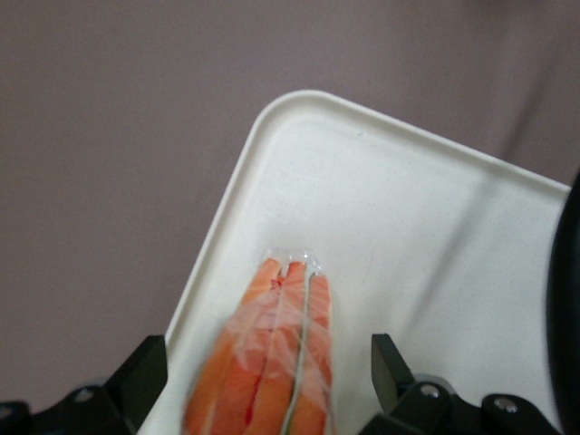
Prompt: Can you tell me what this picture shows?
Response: A layered orange item with red and green lines, looking like a sandwich in clear wrap, lies on a white tray with black gripper parts at the edges of the view.

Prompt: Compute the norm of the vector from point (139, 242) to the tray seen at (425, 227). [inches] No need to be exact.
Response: 7

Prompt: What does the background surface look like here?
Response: It is a plain, smooth, greyish-brown surface.

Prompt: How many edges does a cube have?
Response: A cube has twelve edges.

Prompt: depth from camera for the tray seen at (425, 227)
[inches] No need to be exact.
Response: 8

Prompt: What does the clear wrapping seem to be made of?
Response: It seems to be thin, transparent plastic film.

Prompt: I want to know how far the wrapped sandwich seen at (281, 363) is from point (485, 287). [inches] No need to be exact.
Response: 5

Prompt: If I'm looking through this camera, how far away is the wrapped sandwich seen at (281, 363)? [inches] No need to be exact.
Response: 6

